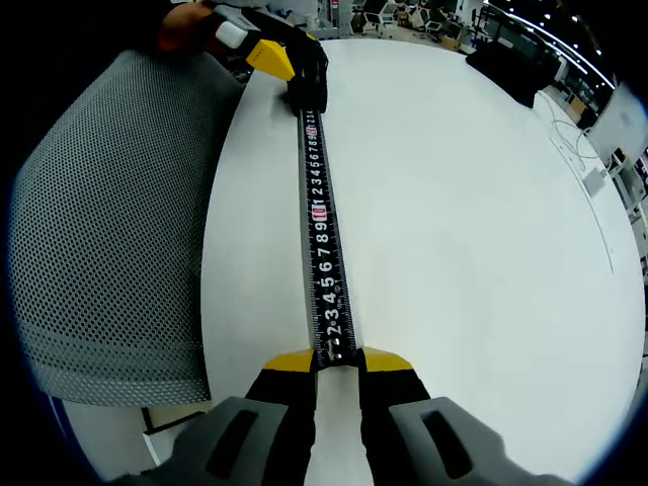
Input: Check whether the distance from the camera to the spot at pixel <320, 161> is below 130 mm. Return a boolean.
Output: false
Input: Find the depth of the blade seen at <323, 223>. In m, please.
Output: 0.15 m
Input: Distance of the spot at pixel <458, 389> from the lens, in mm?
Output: 108 mm
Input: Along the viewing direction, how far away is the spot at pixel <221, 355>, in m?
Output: 0.13 m
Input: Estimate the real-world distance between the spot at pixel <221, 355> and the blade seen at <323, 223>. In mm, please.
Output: 124 mm
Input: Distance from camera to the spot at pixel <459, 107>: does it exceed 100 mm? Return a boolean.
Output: true
